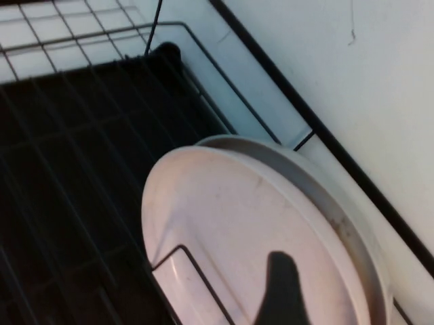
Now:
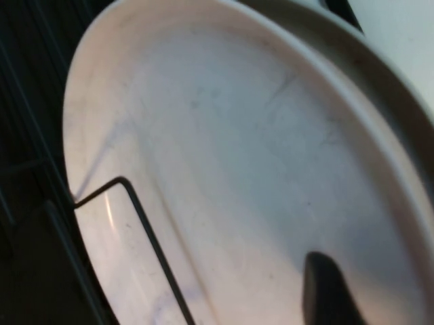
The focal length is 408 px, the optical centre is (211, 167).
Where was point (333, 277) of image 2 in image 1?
on the gripper
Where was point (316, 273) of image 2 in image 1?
on the gripper
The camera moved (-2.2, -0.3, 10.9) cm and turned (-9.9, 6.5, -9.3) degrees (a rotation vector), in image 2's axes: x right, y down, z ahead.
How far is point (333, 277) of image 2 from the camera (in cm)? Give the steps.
In image 1: it moves with the camera, so can't triangulate
Estimated depth ≈ 9.5 cm
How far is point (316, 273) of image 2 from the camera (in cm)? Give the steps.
In image 1: it moves with the camera, so can't triangulate
Estimated depth ≈ 10.1 cm
